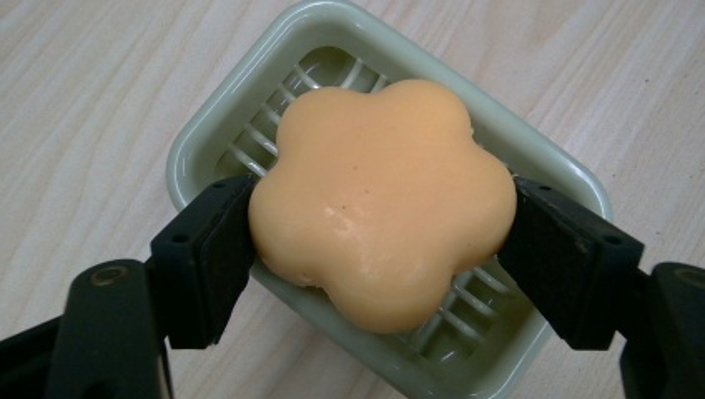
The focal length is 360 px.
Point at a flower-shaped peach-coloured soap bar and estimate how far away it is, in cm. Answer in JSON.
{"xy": [383, 203], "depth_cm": 7.7}
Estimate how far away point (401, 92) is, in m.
0.091
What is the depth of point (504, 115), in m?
0.112
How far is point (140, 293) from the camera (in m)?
0.063
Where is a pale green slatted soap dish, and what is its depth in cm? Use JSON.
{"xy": [326, 45], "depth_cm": 12.2}
